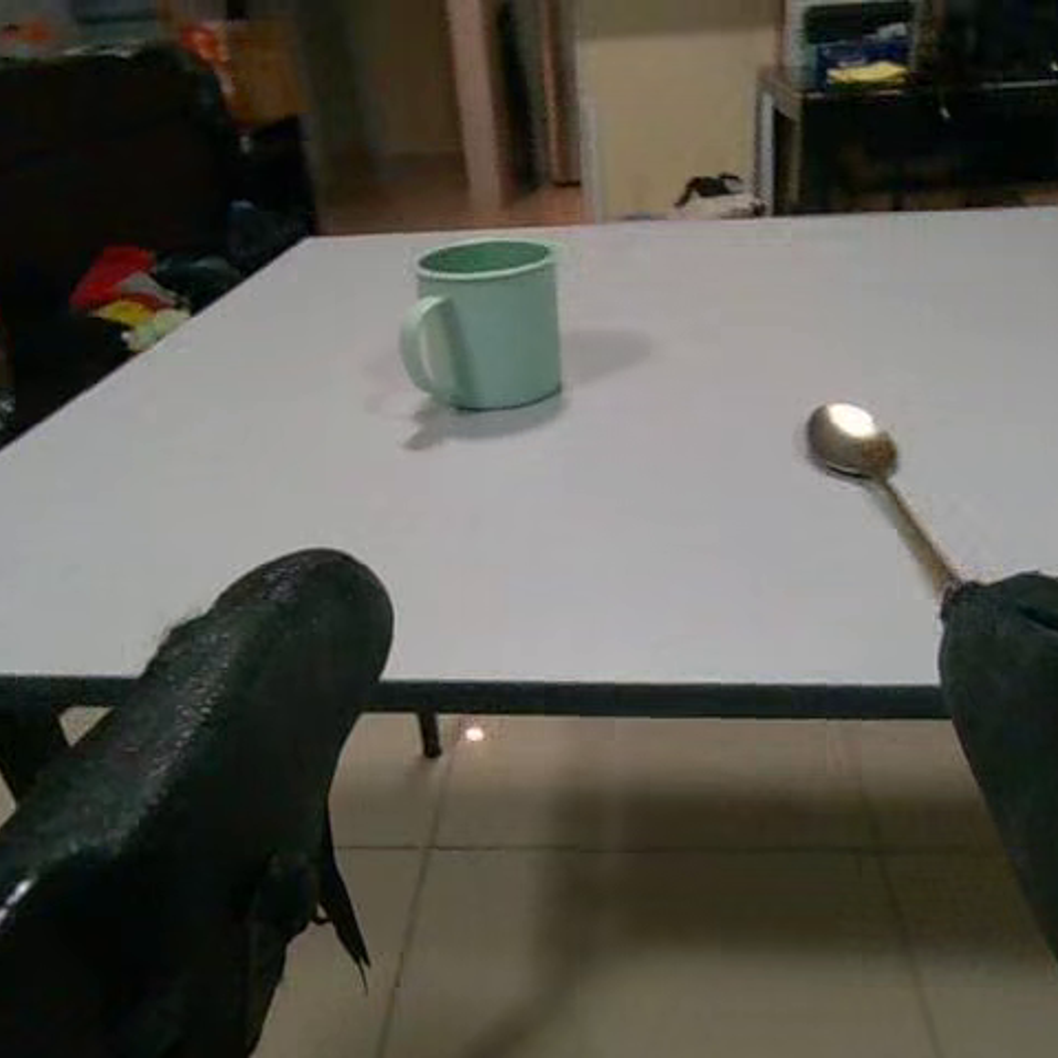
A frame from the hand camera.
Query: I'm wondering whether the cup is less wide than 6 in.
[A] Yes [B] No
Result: [A]
